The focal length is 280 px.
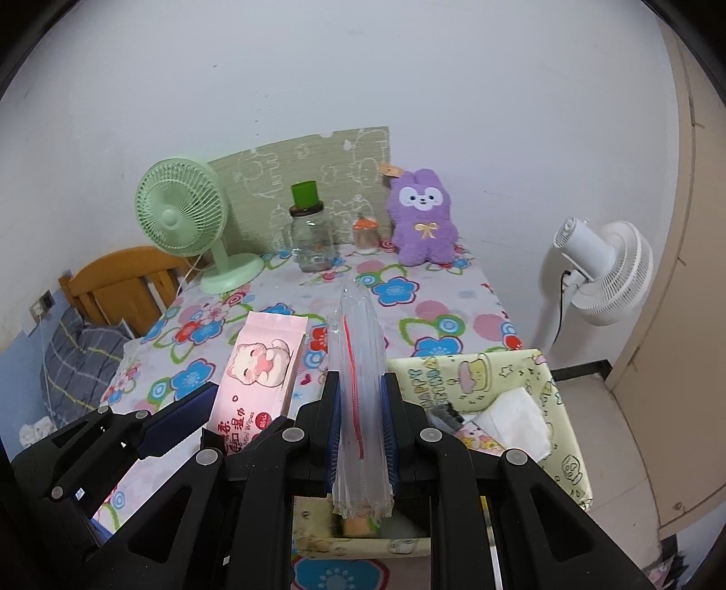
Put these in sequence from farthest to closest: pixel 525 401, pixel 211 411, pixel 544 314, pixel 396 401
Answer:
pixel 544 314 > pixel 525 401 > pixel 211 411 > pixel 396 401

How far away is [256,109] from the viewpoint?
1.608ft

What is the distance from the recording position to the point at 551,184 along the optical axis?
1.807ft

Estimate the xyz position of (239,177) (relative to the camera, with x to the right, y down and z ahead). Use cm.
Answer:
(-30.1, -33.2, 59.3)

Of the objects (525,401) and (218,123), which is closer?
(525,401)

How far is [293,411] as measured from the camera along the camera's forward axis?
314 mm

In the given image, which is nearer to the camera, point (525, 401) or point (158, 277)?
point (525, 401)

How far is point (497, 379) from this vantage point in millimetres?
227

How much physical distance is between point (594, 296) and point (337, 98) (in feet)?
2.449

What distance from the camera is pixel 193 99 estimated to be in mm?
449

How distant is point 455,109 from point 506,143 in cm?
14.8

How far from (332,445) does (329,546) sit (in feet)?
0.334

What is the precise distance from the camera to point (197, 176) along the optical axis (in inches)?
15.65

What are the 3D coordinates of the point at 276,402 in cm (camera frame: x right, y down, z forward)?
(-4.0, 4.3, 12.3)

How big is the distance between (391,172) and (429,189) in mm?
94

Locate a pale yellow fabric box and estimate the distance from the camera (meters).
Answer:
[535,390], 0.204 meters

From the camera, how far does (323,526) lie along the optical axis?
143mm

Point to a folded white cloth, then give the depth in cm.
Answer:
(515,422), 19.1 cm

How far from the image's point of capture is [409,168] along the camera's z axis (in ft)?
1.890
